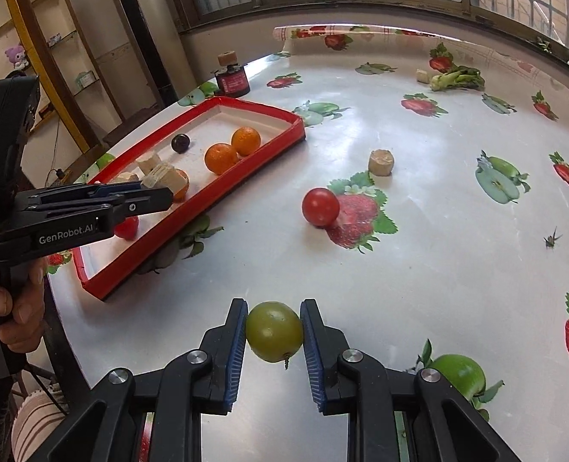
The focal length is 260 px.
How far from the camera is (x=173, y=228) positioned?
0.754 feet

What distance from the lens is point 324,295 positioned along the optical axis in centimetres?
18.3

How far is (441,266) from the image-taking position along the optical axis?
0.584 feet

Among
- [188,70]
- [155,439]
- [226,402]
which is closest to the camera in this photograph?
[155,439]

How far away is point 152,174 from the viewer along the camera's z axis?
19.4 cm

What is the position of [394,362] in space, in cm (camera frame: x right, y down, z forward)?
(7.2, 8.4, 14.3)

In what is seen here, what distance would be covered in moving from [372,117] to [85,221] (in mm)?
345

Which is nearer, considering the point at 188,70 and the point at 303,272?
the point at 303,272

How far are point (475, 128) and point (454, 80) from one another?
15.8 centimetres

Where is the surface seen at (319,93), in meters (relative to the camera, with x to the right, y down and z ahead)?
(0.060, -0.229, 0.395)

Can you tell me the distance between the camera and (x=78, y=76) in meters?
1.27

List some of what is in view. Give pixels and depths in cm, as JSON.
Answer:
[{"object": "table", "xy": [436, 244], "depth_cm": 19.1}]

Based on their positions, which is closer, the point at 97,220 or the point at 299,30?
the point at 97,220

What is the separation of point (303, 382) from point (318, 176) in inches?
7.53

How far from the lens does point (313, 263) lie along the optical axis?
20.1 centimetres

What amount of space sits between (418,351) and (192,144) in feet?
1.20

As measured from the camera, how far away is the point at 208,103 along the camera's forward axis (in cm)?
39.3

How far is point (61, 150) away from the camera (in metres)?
1.44
